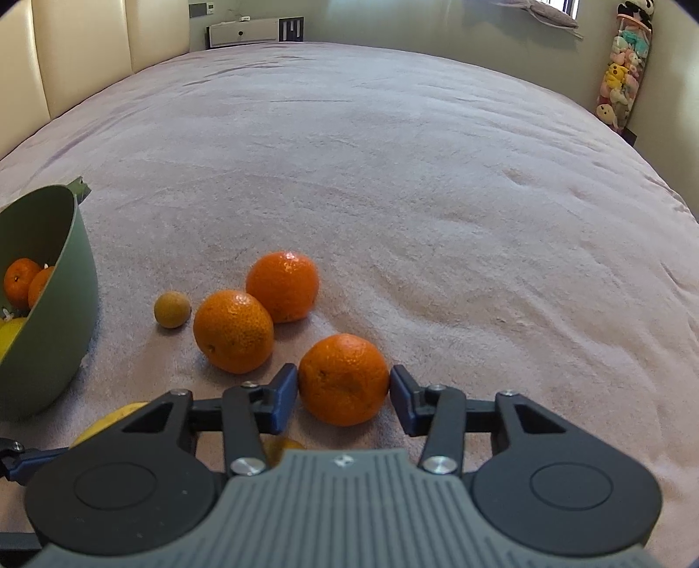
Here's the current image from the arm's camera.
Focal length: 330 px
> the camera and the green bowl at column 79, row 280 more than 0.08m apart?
Yes
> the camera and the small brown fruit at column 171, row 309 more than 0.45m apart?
No
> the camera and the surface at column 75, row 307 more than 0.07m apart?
Yes
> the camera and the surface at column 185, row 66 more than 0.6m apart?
Yes
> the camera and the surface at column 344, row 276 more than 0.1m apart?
Yes
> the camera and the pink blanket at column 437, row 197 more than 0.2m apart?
Yes
